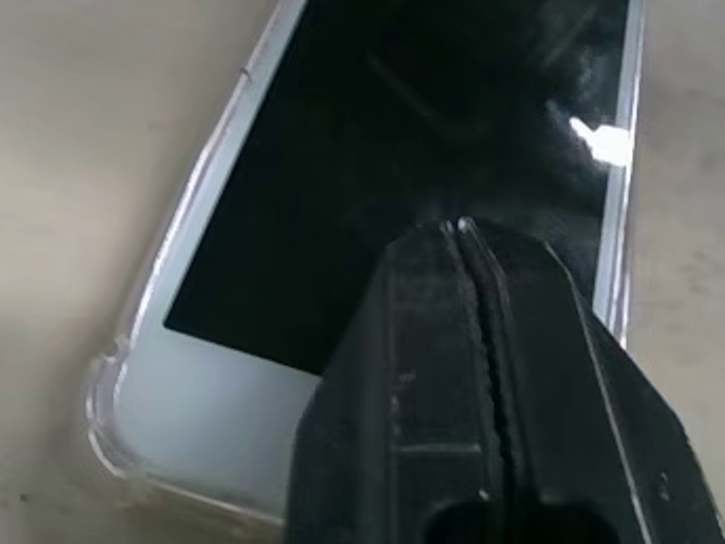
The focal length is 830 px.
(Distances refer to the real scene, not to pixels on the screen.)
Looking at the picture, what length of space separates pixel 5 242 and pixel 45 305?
0.035ft

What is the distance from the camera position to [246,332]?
0.098 m

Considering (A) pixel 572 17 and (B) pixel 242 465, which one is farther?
(A) pixel 572 17

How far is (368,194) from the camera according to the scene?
110 mm

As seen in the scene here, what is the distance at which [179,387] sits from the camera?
9.4 centimetres

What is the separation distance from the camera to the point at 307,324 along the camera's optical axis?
0.098 metres

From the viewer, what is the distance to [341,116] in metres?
0.116

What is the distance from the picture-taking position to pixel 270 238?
0.104 m

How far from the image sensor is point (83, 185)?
11.2cm

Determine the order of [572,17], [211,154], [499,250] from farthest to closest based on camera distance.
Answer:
[572,17]
[211,154]
[499,250]

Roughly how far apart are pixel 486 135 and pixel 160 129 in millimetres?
47

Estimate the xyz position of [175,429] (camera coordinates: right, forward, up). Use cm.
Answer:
(-2.0, 9.2, -1.7)

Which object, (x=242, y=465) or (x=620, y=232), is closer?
(x=242, y=465)

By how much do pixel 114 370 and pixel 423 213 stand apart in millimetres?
43

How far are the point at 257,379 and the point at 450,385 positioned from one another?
0.036 metres

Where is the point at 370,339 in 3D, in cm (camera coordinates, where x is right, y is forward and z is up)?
(0.1, 7.1, -0.6)

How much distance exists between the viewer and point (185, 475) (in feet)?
0.293

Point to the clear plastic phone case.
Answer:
(116, 427)
